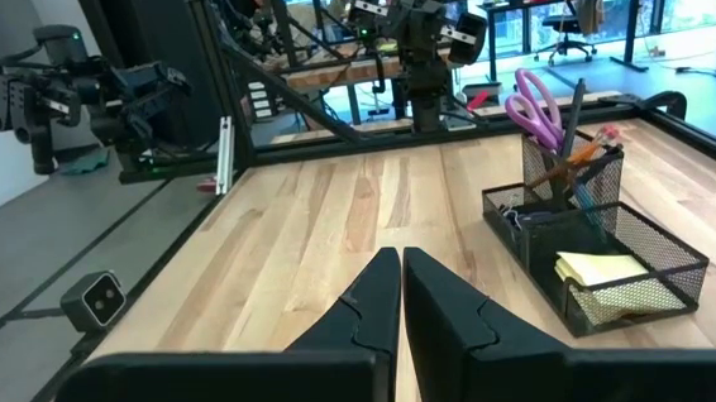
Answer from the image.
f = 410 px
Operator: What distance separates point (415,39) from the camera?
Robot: 53.1cm
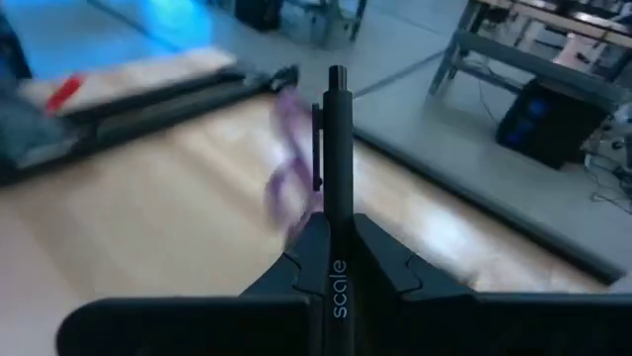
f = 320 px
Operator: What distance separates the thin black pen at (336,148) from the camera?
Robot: 10.6cm
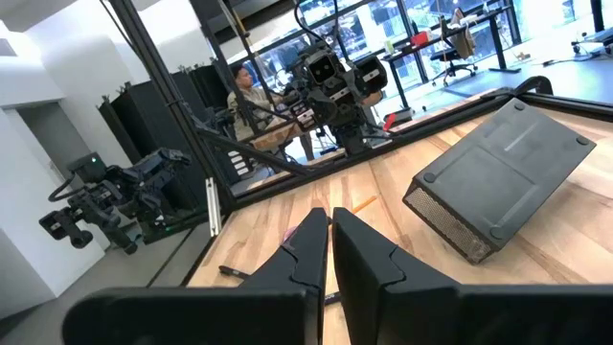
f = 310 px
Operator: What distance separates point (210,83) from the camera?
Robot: 347.3cm
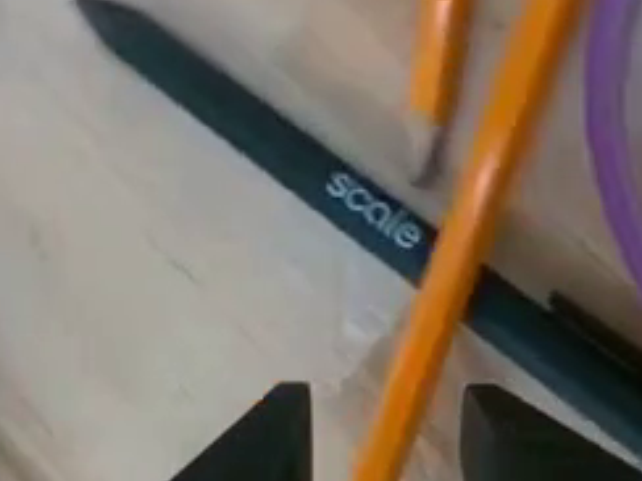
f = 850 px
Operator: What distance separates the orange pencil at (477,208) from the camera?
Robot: 13.2cm
